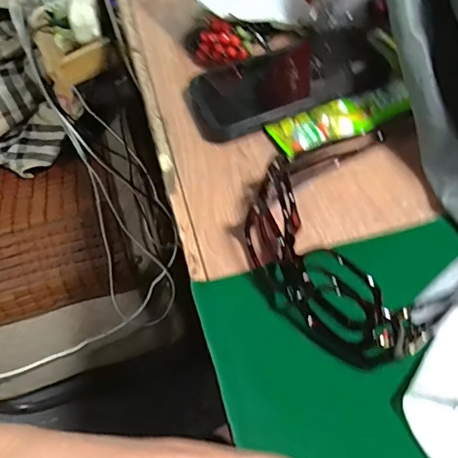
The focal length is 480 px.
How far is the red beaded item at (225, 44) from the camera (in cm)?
43.3
